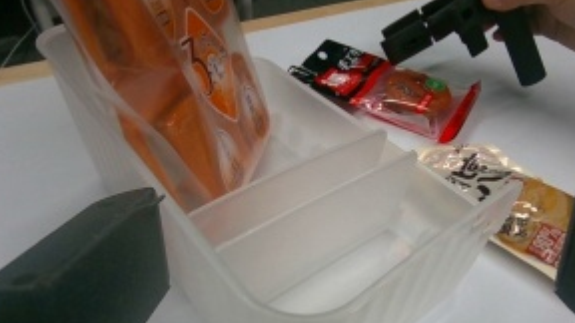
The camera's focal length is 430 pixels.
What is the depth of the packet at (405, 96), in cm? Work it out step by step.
Actual size ~ 15.4 cm
Edge pixels: (297, 65), (468, 114)
Apparent size = sqrt((468 - 297)**2 + (114 - 65)**2) = 178 px
Depth = focal length * actual size / apparent size = 430 * 15.4 / 178 = 37.2 cm
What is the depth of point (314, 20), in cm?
51.7
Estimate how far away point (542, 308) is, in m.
0.25
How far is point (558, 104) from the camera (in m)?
0.43
